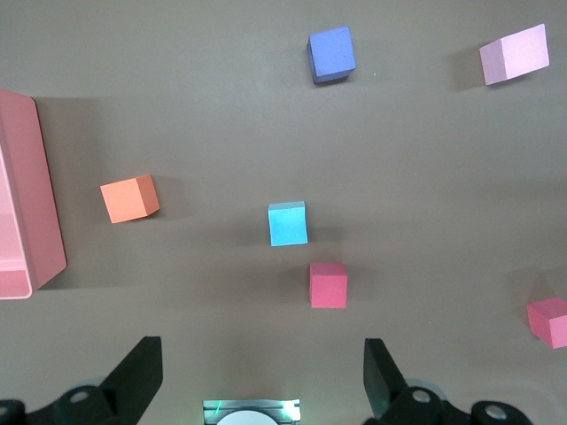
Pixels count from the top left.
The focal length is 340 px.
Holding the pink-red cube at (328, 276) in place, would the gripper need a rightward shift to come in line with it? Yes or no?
Yes
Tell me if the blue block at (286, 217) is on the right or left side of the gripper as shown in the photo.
Right
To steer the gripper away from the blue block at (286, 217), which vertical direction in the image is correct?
Down
